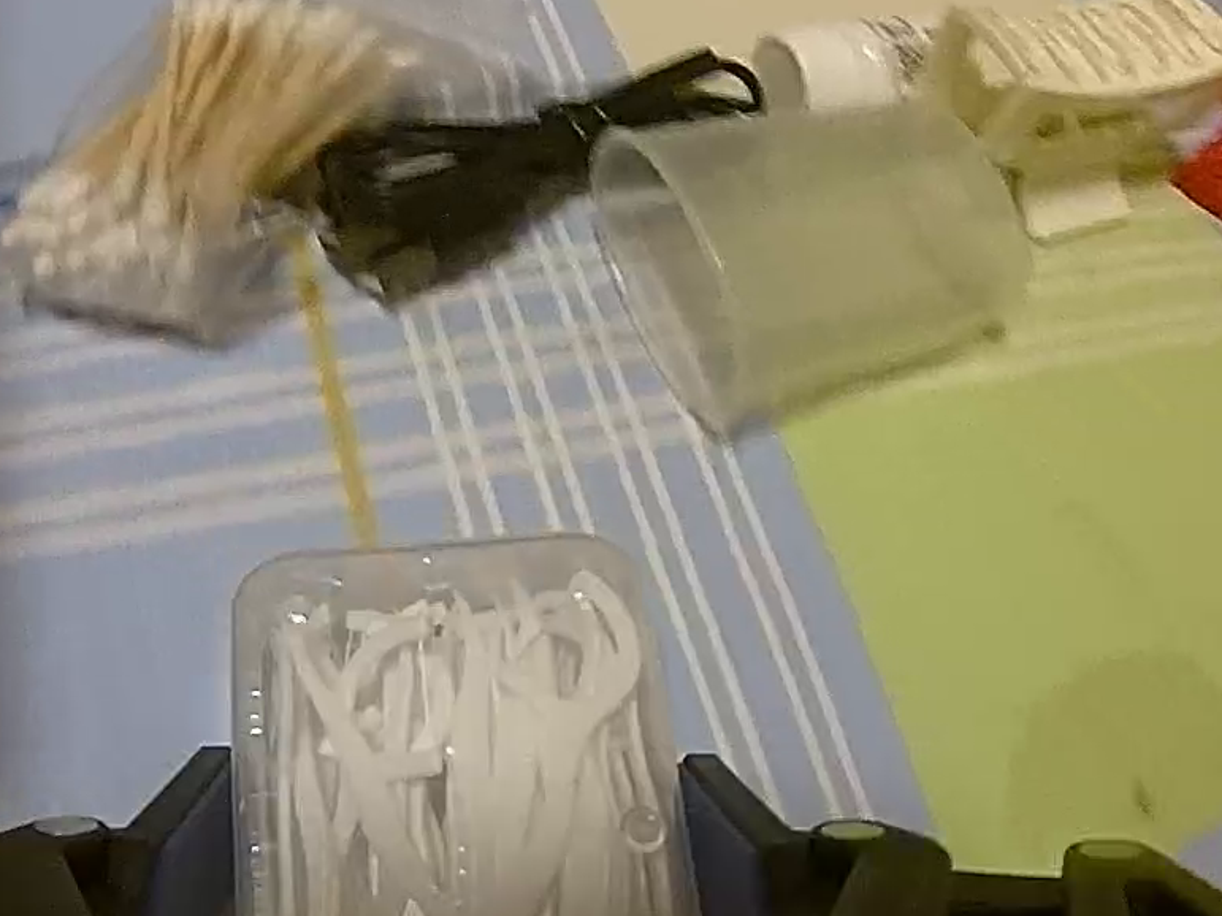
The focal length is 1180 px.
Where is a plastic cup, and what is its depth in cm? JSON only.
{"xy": [788, 259], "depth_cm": 19.4}
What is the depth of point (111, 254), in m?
0.192
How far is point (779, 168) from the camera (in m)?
0.200
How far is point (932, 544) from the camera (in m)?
0.201
